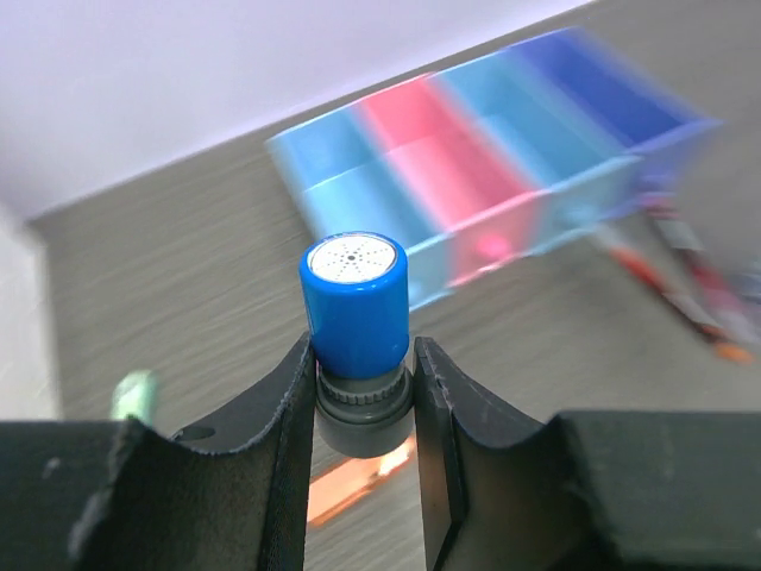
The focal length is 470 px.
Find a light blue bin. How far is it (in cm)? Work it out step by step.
Position in the image: (559, 137)
Opposite edges: (500, 52), (594, 224)
Span in pixels = √((594 - 500)² + (224 - 52)²) = 196 px
Physical span ≈ 17.7 cm
Depth = focal length × physical span / span in pixels = 470 × 17.7 / 196 = 42.4 cm
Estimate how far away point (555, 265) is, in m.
0.379
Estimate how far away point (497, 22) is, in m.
0.552
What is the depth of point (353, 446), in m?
0.139
